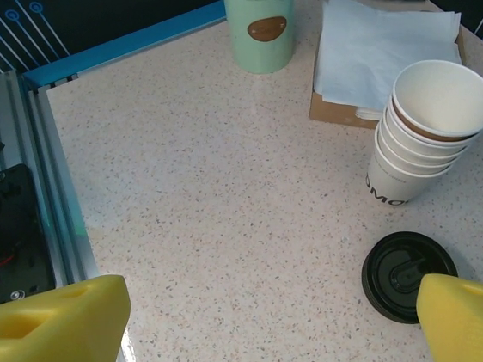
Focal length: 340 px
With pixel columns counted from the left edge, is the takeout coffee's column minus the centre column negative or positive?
positive
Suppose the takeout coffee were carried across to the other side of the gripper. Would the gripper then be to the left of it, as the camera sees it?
no
